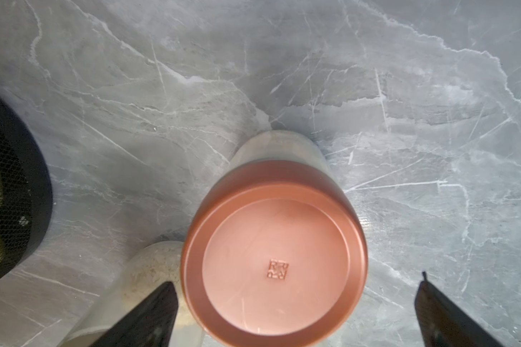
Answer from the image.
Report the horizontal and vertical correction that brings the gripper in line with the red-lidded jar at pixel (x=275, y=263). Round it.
Left 1 cm, up 0 cm
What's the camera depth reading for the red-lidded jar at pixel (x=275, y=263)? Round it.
11 cm
